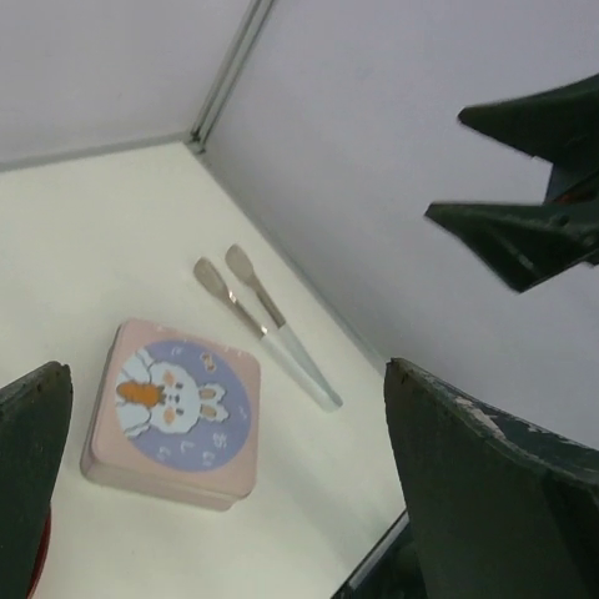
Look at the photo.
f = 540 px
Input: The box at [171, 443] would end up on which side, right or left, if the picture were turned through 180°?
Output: right
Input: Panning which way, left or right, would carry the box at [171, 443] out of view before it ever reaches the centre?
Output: right
